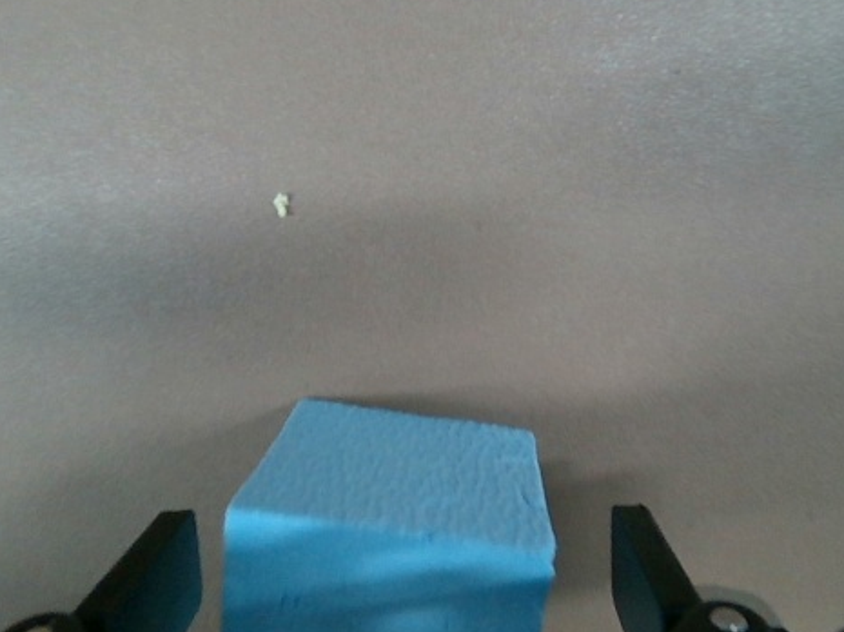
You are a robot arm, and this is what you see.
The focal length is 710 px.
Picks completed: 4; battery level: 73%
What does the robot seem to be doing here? Apparently picking up or placing a block
How far are the tips of the gripper jaws from the blue block @ column 391, row 554 in m? Just the number. 0.045
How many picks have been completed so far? 4 picks
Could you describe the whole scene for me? A blue block with a slightly textured surface sits at the bottom of the view, between two dark gripper fingers. The surface around it is a plain greyish-brown with soft shadows, and a tiny pale crumb-like speck lies on it further away.
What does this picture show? It shows a close-up of a blue block between the dark fingers of an open gripper, over a plain greyish-brown surface.
